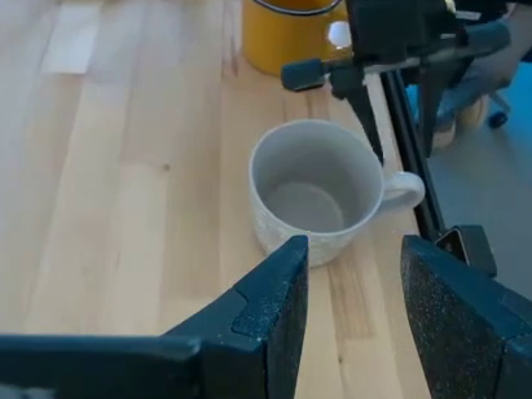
Quick sanity check: is the pale mug near (324, 191) closer than 0.14 meters to the end effector tips?
Options: Yes | No
-> No
